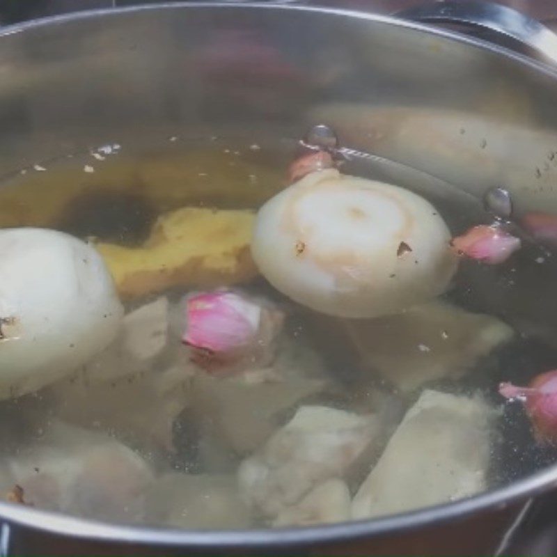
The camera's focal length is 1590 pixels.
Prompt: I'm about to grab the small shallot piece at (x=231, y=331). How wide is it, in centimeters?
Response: 2.8 cm

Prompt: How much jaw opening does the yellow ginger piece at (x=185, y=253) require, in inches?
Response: 1.2 in

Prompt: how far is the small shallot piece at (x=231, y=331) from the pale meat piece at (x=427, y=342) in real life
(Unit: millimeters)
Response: 73 mm

